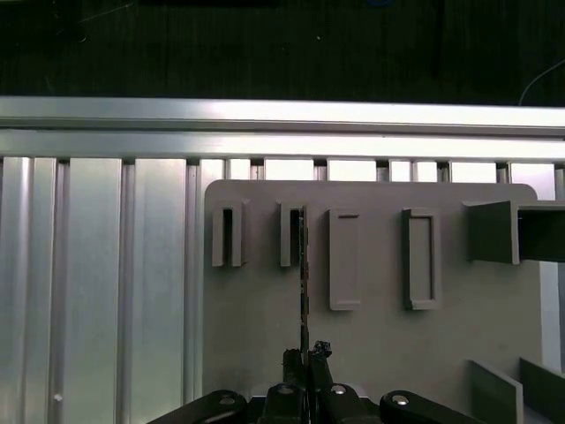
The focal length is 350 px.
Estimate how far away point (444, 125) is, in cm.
22.3
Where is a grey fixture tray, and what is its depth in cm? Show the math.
Location: (409, 311)
Edge pixels: (204, 272), (539, 306)
Apparent size = sqrt((539 - 204)^2 + (306 - 272)^2) = 337 px
Actual size ≈ 20.7 cm
Distance from the camera = focal length * actual size / apparent size = 350 * 20.7 / 337 = 21.5 cm
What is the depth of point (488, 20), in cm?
109.6
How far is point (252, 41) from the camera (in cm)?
104.6
